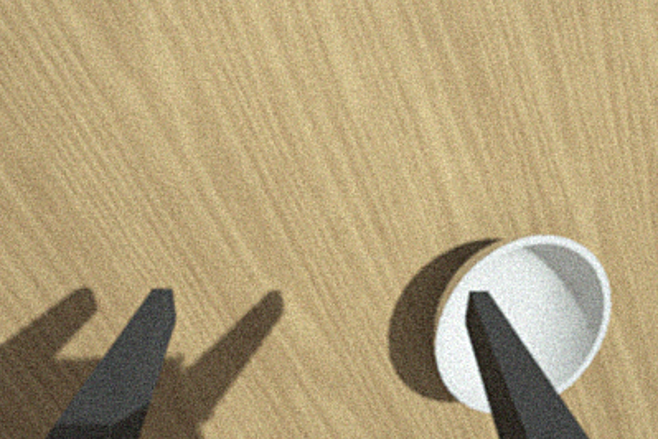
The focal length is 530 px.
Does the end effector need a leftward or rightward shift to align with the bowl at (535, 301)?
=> right
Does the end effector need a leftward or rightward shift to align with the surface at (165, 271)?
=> left
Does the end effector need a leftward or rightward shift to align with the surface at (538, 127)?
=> right
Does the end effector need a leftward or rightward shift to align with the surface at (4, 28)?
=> left
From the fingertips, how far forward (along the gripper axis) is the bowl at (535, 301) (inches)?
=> 3.2
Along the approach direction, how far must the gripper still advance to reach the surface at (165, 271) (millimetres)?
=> 54
